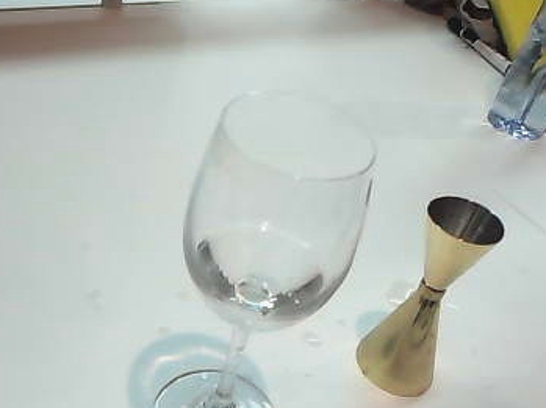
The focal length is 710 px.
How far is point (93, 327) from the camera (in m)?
0.444
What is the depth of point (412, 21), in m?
0.960
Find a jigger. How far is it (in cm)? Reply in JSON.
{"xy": [395, 355], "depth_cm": 44.7}
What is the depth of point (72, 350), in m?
0.428
